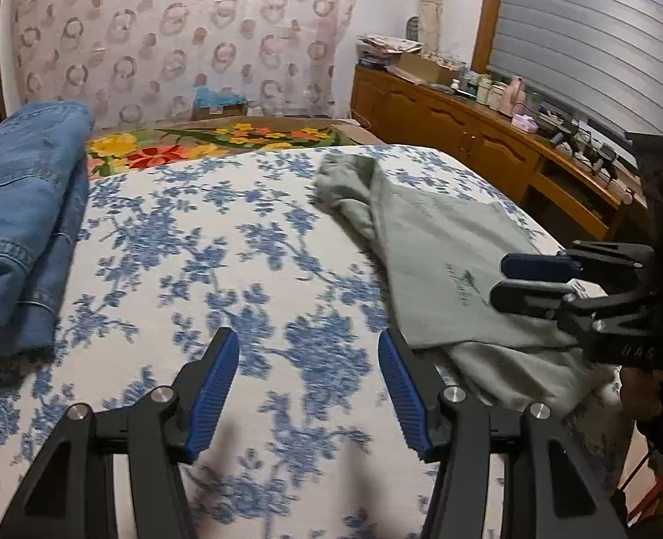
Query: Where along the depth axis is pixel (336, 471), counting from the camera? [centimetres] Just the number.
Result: 12.6
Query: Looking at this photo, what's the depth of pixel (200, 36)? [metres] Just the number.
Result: 1.299
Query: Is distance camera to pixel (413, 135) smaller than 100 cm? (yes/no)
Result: no
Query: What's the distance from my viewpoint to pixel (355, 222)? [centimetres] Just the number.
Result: 25.5
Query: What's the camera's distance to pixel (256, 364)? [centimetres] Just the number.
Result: 16.2
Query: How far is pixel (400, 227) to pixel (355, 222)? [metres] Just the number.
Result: 0.040
